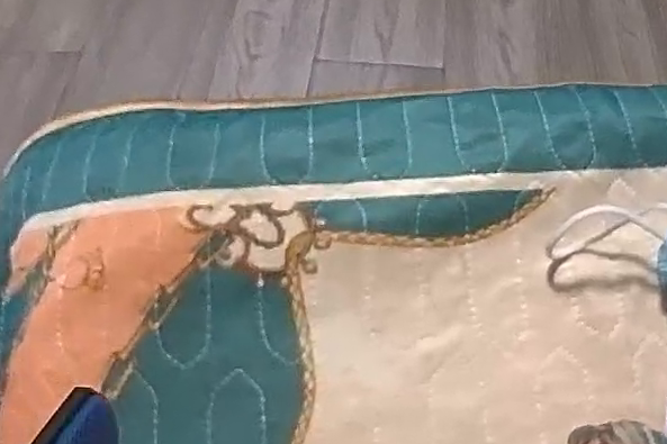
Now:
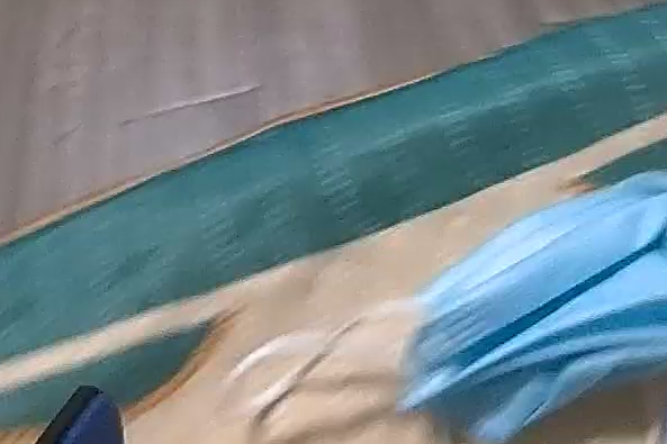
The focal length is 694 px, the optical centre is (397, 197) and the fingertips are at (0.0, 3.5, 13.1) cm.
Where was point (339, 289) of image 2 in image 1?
[623, 193]
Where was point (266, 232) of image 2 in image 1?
[583, 144]
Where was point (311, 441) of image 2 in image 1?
[588, 287]
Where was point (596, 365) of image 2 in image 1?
out of view
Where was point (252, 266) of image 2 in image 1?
[568, 164]
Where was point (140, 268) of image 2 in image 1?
[489, 143]
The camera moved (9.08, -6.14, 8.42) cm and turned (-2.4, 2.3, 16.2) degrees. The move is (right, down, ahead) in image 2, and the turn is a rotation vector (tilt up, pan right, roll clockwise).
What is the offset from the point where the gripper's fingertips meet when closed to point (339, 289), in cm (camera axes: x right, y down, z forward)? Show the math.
In image 1: (623, 193)
Lens distortion: small
Corrected for the turn = (623, 193) rotated by (2.4, -2.3, -16.2) degrees = (580, 106)
Shift in x = 580 − 339 = 241 px
Pixels from centre = 580 − 397 = 183 px
Depth = (focal length × move right − pixels from centre × move ahead) ÷ shift = (694 × 9.08 − 183 × 8.42) ÷ 241 = (6301.52 − 1540.86) ÷ 241 = 4760.66 ÷ 241 = 19.8 cm
Right of the camera = (x − centre x) × depth ÷ focal length = (339 − 397) × 19.8 ÷ 694 = -1.7 cm
Down from the camera = (y − centre y) × depth ÷ focal length = (289 − 197) × 19.8 ÷ 694 = 2.6 cm
From the fingertips = (right, down, depth) − fingertips = (-1.7, 2.6, 19.8) − (0.0, 3.5, 13.1) = (-1.7, -0.9, 6.7) cm
If I closed now, would that point be between the fingertips? no
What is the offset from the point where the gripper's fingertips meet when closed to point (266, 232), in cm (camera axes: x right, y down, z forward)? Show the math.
In image 1: (583, 144)
Lens distortion: small
Corrected for the turn = (583, 144) rotated by (2.4, -2.3, -16.2) degrees = (529, 70)
Shift in x = 529 − 266 = 263 px
Pixels from centre = 529 − 397 = 132 px
Depth = (focal length × move right − pixels from centre × move ahead) ÷ shift = (694 × 9.08 − 132 × 8.42) ÷ 263 = (6301.52 − 1111.44) ÷ 263 = 5190.08 ÷ 263 = 19.7 cm
Right of the camera = (x − centre x) × depth ÷ focal length = (266 − 397) × 19.7 ÷ 694 = -3.7 cm
Down from the camera = (y − centre y) × depth ÷ focal length = (232 − 197) × 19.7 ÷ 694 = 1.0 cm
From the fingertips = (right, down, depth) − fingertips = (-3.7, 1.0, 19.7) − (0.0, 3.5, 13.1) = (-3.7, -2.5, 6.6) cm
If I closed now, would that point be between the fingertips? no
